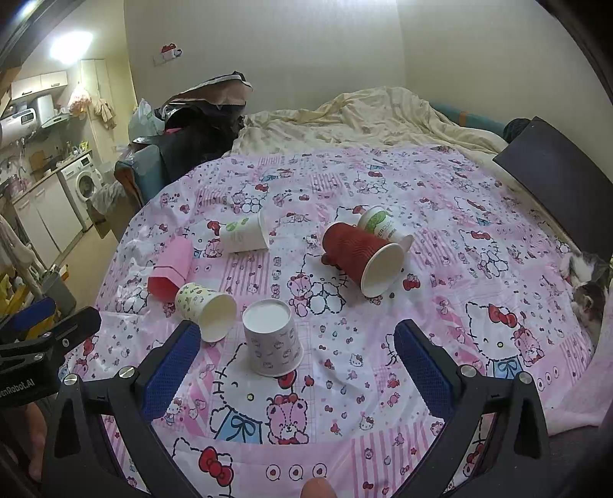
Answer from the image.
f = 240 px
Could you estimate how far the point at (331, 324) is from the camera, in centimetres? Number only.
30.5
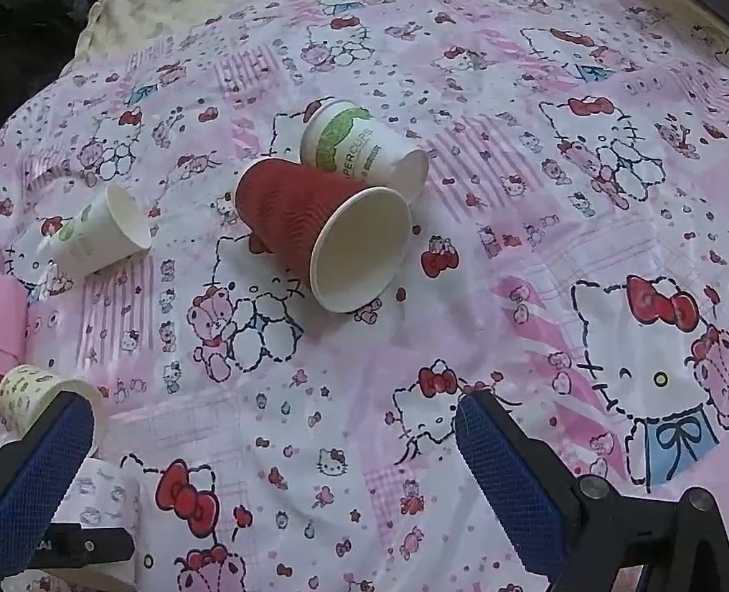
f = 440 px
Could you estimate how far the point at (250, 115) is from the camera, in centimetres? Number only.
45.7
